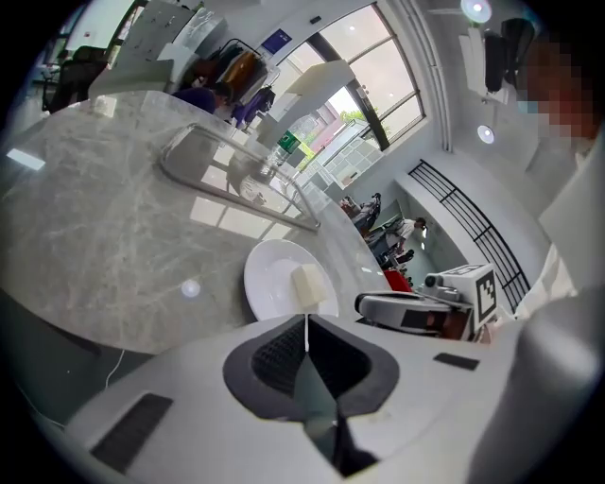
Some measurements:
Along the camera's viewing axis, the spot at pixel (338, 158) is 314.9 cm out.
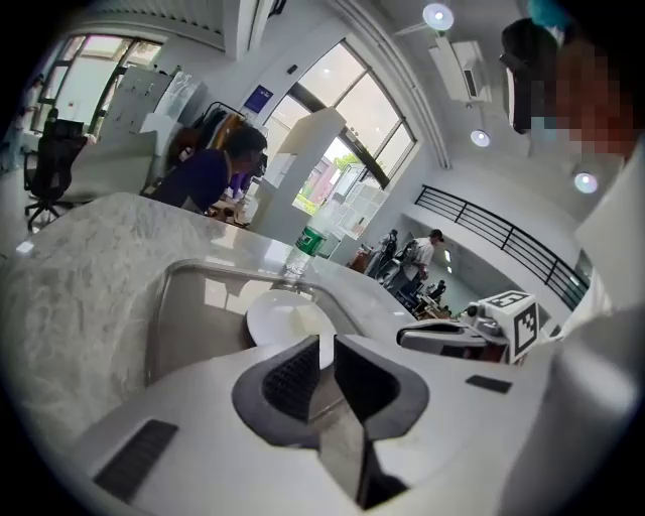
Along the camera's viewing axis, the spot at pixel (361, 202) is 315.6 cm out.
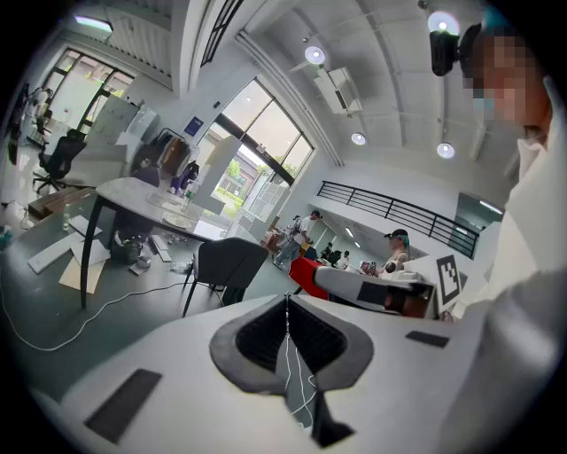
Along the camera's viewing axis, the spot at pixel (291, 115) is 404.7 cm out.
